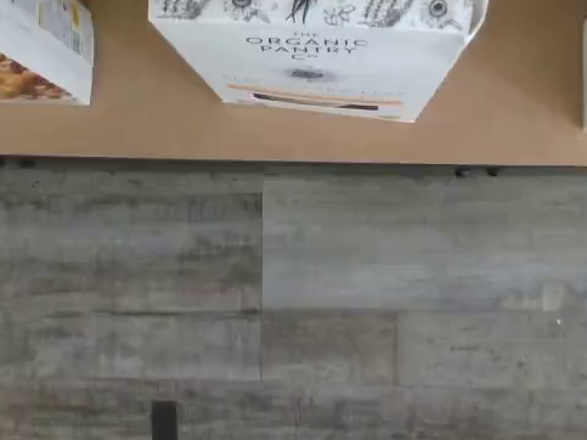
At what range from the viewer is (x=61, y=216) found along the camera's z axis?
0.536 metres

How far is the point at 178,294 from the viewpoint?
1.734 ft

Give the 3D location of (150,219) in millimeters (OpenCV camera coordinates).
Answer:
(-105, 0, 532)

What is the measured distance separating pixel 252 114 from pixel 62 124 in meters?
0.120

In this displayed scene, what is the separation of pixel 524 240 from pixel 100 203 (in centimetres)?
30.3

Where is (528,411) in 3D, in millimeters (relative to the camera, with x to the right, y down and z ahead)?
(162, 133, 510)

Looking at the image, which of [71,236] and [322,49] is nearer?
[322,49]

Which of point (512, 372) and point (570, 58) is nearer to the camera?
point (570, 58)

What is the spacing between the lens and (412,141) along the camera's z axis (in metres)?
0.450

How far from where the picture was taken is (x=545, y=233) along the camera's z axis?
0.514 meters

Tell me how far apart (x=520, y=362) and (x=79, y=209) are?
333mm

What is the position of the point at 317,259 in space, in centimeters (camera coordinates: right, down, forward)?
(1.7, 2.8, 52.3)

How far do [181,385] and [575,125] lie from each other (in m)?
0.315

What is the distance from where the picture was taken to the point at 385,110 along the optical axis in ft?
1.356

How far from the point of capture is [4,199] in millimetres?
539

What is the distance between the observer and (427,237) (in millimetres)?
519

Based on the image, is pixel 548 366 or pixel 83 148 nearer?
pixel 83 148

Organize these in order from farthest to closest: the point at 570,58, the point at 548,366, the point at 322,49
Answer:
the point at 548,366
the point at 570,58
the point at 322,49

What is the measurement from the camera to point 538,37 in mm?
446

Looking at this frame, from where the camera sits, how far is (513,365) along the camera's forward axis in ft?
1.678

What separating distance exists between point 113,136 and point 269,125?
98 mm

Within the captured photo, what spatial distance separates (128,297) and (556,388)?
0.308 meters

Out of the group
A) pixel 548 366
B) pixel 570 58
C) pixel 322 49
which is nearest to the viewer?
pixel 322 49
